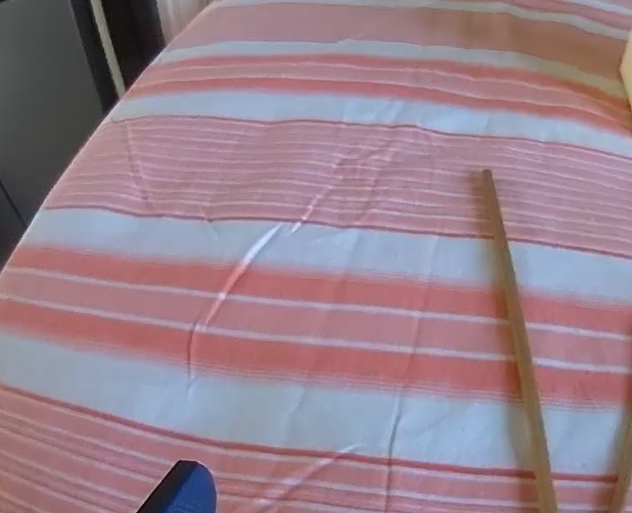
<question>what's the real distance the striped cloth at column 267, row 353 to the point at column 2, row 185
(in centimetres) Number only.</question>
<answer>117.2</answer>
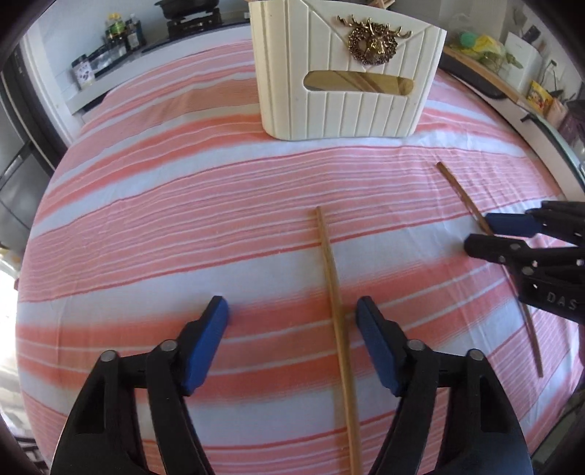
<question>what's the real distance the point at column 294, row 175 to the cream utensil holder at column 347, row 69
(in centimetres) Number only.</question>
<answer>9.4</answer>
